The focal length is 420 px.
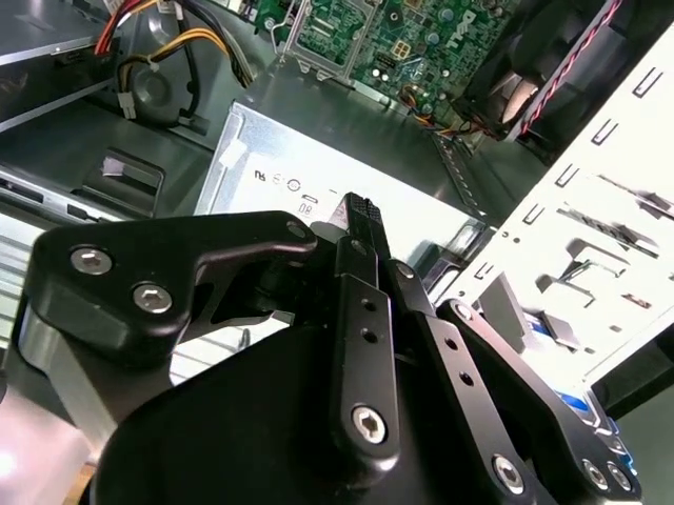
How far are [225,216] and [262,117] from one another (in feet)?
0.327

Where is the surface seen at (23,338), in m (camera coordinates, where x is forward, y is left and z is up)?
(0.074, 0.056, -0.016)

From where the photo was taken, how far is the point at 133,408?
6.4cm

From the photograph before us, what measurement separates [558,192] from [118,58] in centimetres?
31.1

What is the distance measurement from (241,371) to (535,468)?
0.065 m

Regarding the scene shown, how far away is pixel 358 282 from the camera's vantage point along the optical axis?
100mm

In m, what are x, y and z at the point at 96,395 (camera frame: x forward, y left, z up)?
(0.064, 0.037, -0.022)

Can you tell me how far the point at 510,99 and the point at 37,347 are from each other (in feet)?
0.749

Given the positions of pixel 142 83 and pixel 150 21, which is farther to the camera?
pixel 142 83

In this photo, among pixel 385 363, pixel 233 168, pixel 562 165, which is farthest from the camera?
pixel 233 168

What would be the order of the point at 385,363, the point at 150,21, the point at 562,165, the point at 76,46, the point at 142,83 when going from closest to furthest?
the point at 385,363
the point at 562,165
the point at 76,46
the point at 150,21
the point at 142,83

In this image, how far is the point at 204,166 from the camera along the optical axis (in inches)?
12.92

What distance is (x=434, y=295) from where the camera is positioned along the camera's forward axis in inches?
8.92

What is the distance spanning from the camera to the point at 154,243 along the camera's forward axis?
0.084 m

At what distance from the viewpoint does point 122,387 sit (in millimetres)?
66

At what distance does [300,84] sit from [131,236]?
0.203 m

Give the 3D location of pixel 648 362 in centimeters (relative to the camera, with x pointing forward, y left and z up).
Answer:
(157.7, -119.7, -42.9)

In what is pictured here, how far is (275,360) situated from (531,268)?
393mm

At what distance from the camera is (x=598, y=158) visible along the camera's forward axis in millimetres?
179

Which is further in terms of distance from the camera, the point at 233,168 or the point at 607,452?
the point at 233,168

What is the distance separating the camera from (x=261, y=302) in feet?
0.354

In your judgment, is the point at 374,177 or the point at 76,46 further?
the point at 76,46

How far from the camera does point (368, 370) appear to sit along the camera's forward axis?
0.242ft
